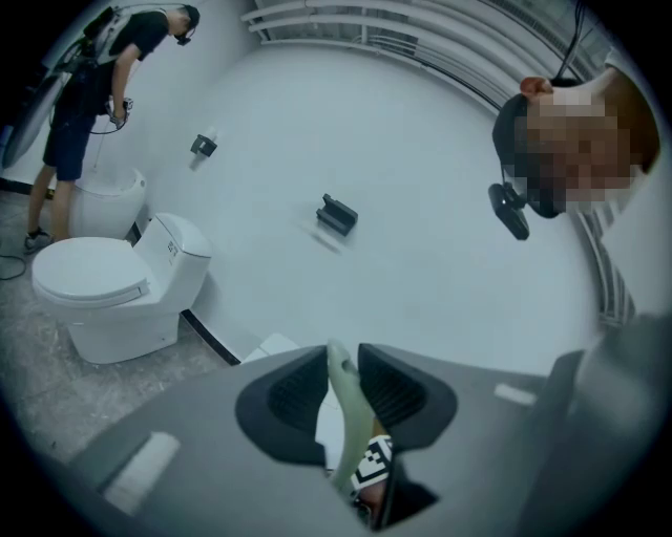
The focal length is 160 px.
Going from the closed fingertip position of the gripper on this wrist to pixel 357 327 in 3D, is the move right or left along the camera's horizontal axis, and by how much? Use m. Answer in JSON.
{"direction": "right", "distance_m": 0.082}

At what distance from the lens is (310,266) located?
749 millimetres

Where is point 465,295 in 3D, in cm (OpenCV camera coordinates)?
(65.3, 13.9, 68.0)

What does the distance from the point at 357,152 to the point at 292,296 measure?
0.822m

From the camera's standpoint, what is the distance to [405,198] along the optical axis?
704 millimetres

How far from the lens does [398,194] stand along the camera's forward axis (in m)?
0.707

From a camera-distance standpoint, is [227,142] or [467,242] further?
[227,142]

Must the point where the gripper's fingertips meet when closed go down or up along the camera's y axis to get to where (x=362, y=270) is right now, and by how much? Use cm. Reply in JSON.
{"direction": "up", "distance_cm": 4.5}

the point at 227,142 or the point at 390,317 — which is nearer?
the point at 390,317

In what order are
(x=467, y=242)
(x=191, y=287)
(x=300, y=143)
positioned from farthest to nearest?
(x=300, y=143), (x=467, y=242), (x=191, y=287)

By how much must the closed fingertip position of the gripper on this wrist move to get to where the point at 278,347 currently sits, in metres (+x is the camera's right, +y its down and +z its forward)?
(-0.248, 0.265, 0.460)

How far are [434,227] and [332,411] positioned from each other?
0.885m

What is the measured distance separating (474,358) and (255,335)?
125.6 cm

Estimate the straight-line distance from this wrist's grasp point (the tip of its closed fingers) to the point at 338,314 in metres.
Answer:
0.651

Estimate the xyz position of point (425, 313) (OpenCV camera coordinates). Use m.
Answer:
(0.425, 0.220, 0.701)

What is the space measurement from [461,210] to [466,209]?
3.8cm

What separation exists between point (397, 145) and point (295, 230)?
0.720 meters

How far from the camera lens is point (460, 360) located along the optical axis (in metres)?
0.680

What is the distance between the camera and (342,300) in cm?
73.7

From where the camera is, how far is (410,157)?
69.7 centimetres

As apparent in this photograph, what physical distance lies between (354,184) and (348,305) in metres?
0.599

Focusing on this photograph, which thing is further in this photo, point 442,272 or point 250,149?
point 250,149

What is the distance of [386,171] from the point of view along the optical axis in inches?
27.94

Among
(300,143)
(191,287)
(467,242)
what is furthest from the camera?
(300,143)

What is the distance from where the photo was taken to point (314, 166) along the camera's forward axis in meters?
0.741

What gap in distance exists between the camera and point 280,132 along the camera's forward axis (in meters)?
0.756

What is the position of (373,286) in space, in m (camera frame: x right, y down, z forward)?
(0.161, 0.087, 0.724)
